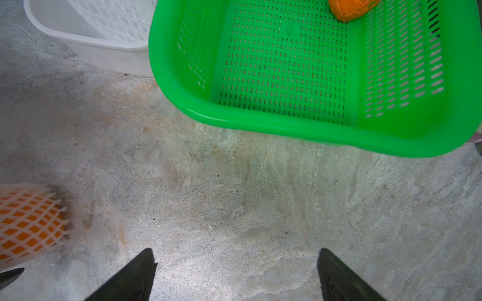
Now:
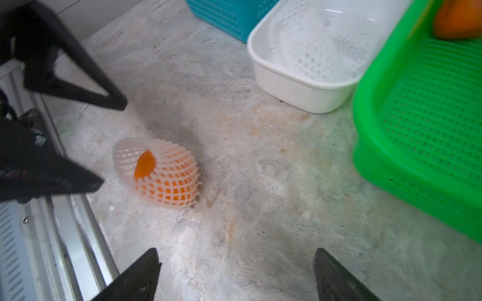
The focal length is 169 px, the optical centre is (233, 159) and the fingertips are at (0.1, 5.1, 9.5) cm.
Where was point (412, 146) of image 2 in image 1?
[254, 88]
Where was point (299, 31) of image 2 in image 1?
out of view
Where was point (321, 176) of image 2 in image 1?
[189, 140]
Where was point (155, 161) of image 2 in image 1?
out of view
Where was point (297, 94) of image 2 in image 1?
[128, 62]
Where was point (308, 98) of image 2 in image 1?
[140, 64]
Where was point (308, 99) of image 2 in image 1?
[141, 64]
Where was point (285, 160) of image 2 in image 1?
[152, 138]
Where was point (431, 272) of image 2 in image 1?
[283, 177]
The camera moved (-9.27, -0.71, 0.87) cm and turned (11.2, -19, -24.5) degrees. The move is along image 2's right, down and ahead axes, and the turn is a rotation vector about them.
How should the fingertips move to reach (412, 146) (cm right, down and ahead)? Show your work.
In image 1: (254, 88)
Lens distortion: small
With the camera's turn undone = (254, 88) rotated by (-11.2, 19, 24.5) degrees = (335, 145)
Shift in x = 335 − 412 = -77 px
Pixels from centre = 335 − 233 = 102 px
Depth = (focal length × move right − pixels from centre × move ahead) ÷ shift = (169 × (-9.27) − 102 × 0.87) ÷ (-77) = (-1566.63 − 88.74) ÷ (-77) = -1655.37 ÷ (-77) = 21.5 cm
Right of the camera = (x − centre x) × depth ÷ focal length = (412 − 233) × 21.5 ÷ 169 = 22.8 cm
Down from the camera = (y − centre y) × depth ÷ focal length = (146 − 159) × 21.5 ÷ 169 = -1.7 cm
From the fingertips = (right, down, depth) − fingertips = (22.8, -1.7, 21.5) − (0.1, 5.1, 9.5) = (22.7, -6.8, 12.0) cm
If I closed now, would that point be between the fingertips? no
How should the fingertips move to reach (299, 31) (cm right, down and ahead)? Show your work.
In image 1: out of view, so can't triangulate
Depth ≈ 22.1 cm
Right of the camera ≈ 8.6 cm
Down from the camera ≈ -15.6 cm
From the fingertips = (right, down, depth) − fingertips = (8.6, -15.6, 22.1) − (0.1, 5.1, 9.5) = (8.5, -20.7, 12.6) cm
If I closed now, would that point be between the fingertips? no
